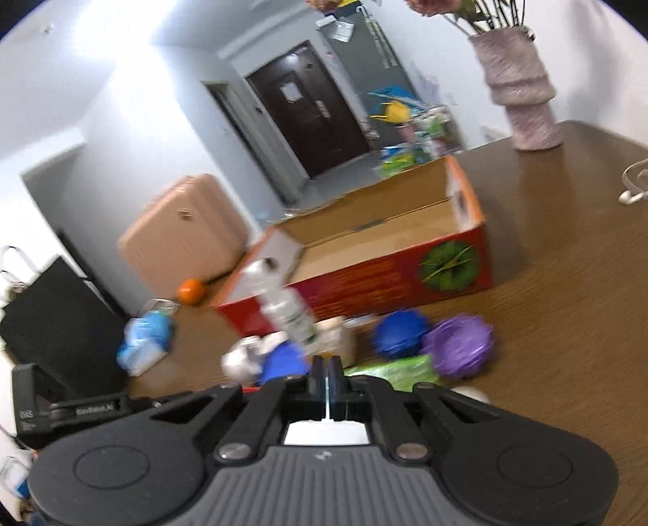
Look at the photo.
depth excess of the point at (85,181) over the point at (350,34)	61.3cm
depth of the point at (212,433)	6.7cm
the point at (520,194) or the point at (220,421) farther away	The point at (520,194)
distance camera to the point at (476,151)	53.7cm
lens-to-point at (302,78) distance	375.7cm
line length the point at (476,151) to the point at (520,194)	26.2cm
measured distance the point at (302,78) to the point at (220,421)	495.5cm
